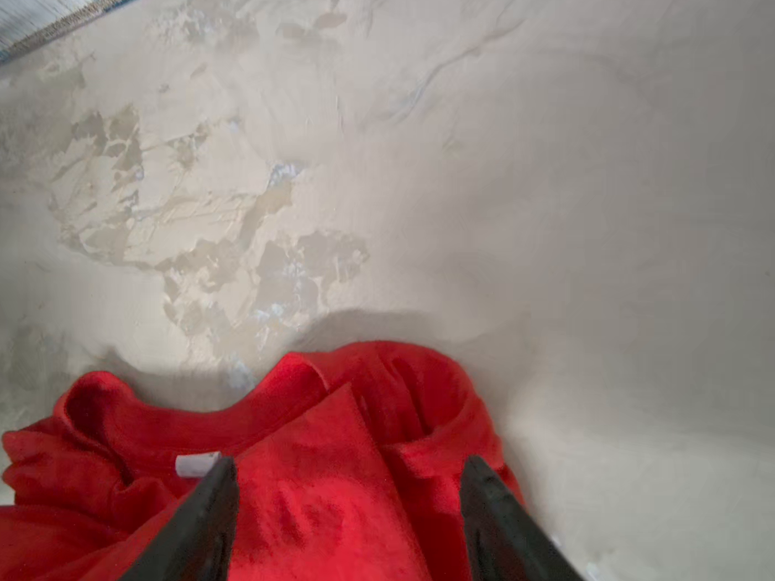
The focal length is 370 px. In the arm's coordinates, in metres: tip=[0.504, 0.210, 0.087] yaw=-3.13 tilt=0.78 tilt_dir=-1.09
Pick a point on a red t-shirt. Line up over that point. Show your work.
Red t-shirt: pixel (359, 427)
Spot straight below the gripper: (388, 454)
Error right in the picture ≈ -0.010 m
Error up in the picture ≈ 0.008 m
Picture right, in the arm's axes = (cos(yaw), sin(yaw)) = (cos(-3.13), sin(-3.13)) = (-1.000, -0.012)
Picture up, in the arm's axes = (-sin(yaw), cos(yaw)) = (0.012, -1.000)
Move = error right × picture right + error up × picture up = -0.010 × (-1.000, -0.012) + 0.008 × (0.012, -1.000) = (0.010, -0.008) m
Target = tip + move = (0.504, 0.210) + (0.010, -0.008) = (0.514, 0.202) m
Distance to move = √(0.010² + (-0.008)²) = 0.013 m
Lined up to begin with (within 0.02 m)? 0.013 < 0.02, so yes
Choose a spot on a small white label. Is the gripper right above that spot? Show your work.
Small white label: pixel (193, 466)
Spot straight below the gripper: (388, 454)
Error right in the picture ≈ -0.108 m
Error up in the picture ≈ -0.018 m
Picture right, in the arm's axes = (cos(yaw), sin(yaw)) = (cos(-3.13), sin(-3.13)) = (-1.000, -0.012)
Picture up, in the arm's axes = (-sin(yaw), cos(yaw)) = (0.012, -1.000)
Move = error right × picture right + error up × picture up = -0.108 × (-1.000, -0.012) + (-0.018) × (0.012, -1.000) = (0.108, 0.019) m
Target = tip + move = (0.504, 0.210) + (0.108, 0.019) = (0.612, 0.229) m
Distance to move = √(0.108² + 0.019²) = 0.110 m
Lined up (within 0.02 m)? 0.110 ≥ 0.02, so no
